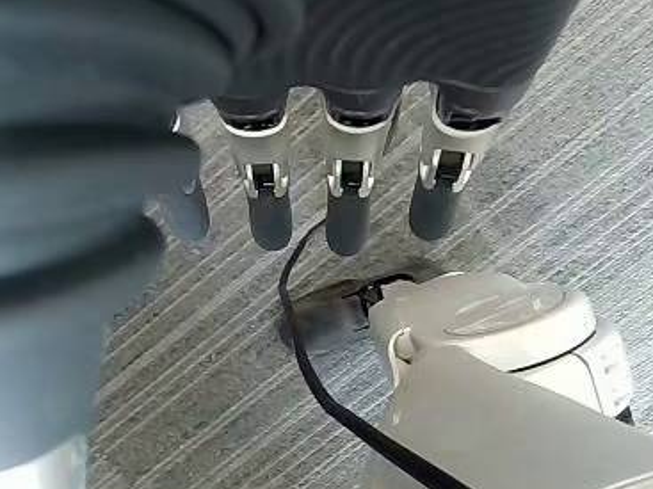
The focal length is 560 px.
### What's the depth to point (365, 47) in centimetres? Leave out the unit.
8.5

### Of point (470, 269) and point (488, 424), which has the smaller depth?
point (488, 424)

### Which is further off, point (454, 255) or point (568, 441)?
point (454, 255)

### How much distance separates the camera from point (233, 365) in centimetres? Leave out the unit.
58.3

